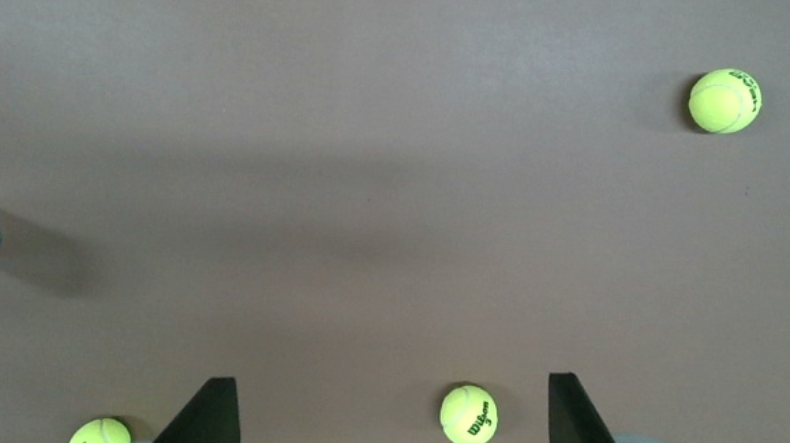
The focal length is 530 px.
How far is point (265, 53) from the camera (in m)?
0.589
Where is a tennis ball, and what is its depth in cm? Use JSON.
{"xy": [727, 96], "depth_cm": 53.0}
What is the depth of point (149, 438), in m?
0.685
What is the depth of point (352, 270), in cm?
63.4
